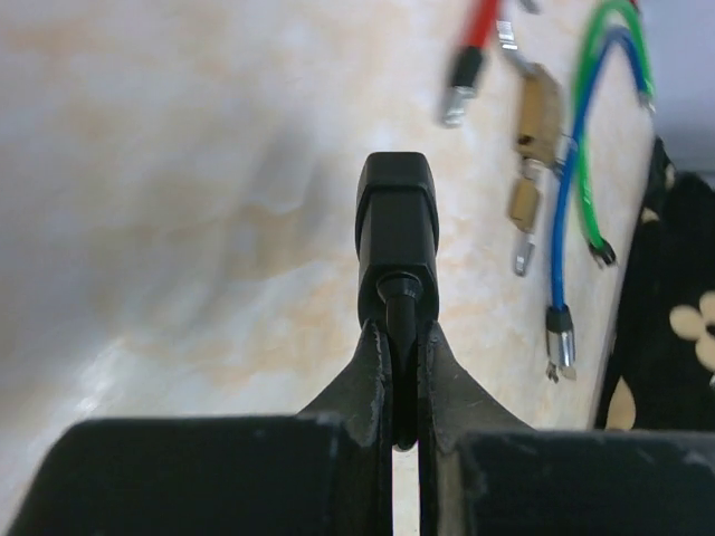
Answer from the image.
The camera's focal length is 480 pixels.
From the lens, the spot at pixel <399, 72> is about 9 inches away.
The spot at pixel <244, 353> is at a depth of 8 inches.
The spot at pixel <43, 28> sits 5 inches from the camera.
